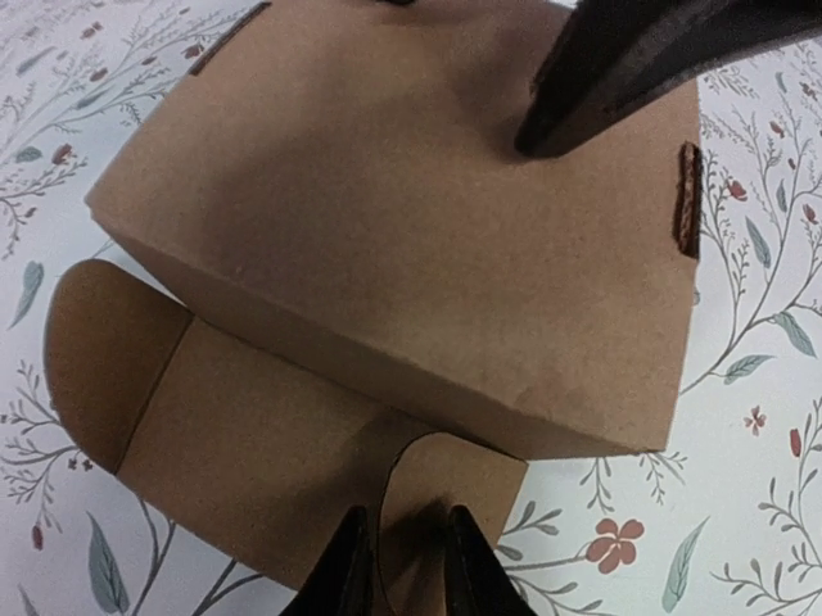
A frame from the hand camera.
how far is the cardboard near (326, 191) off the gripper centerline, left or right? Left: 0.5 inches
how far forward must the claw go to be level with the cardboard near (326, 191) 0.3 inches
image from the wrist: is it up or down to get on the cardboard near (326, 191) Up
